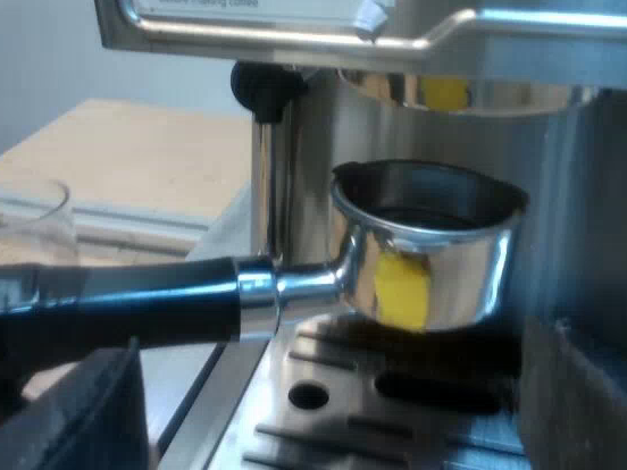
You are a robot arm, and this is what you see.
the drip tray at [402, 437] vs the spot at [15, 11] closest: the drip tray at [402, 437]
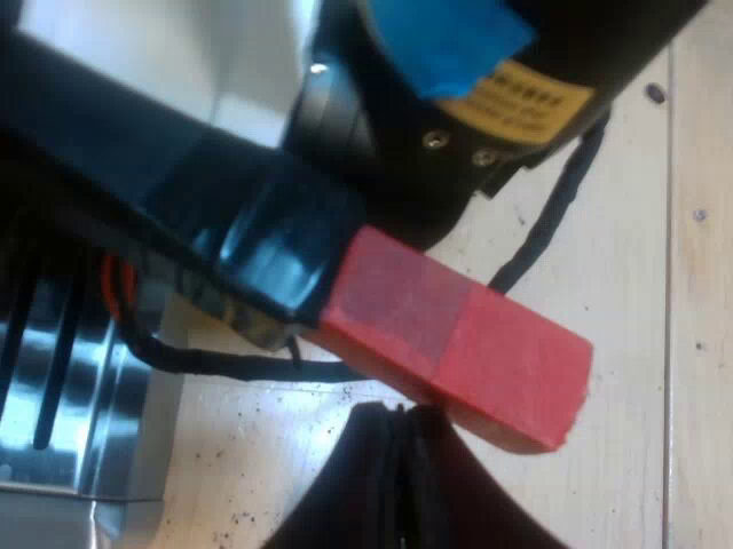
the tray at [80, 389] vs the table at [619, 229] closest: the tray
